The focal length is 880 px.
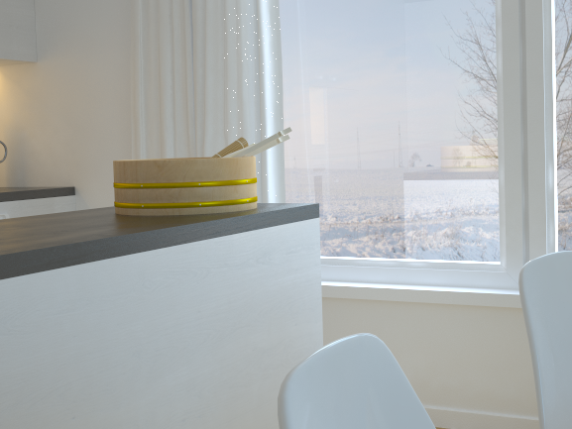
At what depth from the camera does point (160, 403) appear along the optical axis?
5.95ft

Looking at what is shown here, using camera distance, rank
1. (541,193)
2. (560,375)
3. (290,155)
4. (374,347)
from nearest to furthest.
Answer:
1. (374,347)
2. (560,375)
3. (541,193)
4. (290,155)

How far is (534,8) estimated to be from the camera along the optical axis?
10.4ft

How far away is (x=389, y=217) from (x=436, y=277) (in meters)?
0.31

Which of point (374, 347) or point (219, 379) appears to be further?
point (219, 379)

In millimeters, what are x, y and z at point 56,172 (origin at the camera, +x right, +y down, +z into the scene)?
(-1101, -201, 4253)

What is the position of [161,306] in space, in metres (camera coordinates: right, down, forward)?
(-0.25, 0.19, 1.81)

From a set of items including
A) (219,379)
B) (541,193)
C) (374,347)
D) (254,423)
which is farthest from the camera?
(541,193)

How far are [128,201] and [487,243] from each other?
1644 millimetres

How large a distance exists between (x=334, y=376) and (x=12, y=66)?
3788 mm

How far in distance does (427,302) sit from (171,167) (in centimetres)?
152

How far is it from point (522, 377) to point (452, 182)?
0.79m

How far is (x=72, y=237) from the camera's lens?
169cm

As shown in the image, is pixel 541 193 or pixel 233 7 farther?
pixel 233 7

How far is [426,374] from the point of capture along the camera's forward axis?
135 inches

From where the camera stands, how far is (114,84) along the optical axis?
4.05m

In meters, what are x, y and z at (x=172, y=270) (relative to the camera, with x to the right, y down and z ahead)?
(-0.24, 0.12, 1.85)

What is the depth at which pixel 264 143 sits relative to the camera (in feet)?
7.50

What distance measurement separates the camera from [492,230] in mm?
3354

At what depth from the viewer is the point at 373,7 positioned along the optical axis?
3.51 metres

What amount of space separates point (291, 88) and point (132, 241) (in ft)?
6.88

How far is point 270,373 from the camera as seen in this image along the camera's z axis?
7.26ft

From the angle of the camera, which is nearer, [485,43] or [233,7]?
[485,43]
